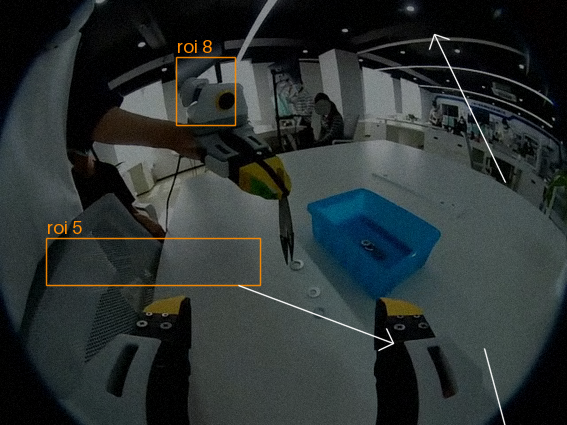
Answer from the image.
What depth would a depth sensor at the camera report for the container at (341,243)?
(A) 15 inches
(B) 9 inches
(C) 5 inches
(B) 9 inches
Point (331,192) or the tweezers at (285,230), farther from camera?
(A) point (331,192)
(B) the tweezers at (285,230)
(A) point (331,192)
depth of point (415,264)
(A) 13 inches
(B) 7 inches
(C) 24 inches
(B) 7 inches
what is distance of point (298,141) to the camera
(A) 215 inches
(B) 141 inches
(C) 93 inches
(C) 93 inches
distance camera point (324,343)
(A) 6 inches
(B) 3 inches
(A) 6 inches
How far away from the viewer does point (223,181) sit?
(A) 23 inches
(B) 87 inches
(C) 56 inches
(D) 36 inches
(A) 23 inches
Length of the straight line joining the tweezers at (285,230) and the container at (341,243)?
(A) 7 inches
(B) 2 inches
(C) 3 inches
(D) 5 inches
(C) 3 inches
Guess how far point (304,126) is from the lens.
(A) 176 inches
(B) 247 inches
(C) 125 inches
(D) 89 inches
(D) 89 inches
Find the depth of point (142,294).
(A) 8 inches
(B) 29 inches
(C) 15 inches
(A) 8 inches
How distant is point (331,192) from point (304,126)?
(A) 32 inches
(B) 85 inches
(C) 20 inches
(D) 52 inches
(B) 85 inches
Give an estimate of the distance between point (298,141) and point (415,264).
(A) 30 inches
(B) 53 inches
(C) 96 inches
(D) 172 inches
(C) 96 inches
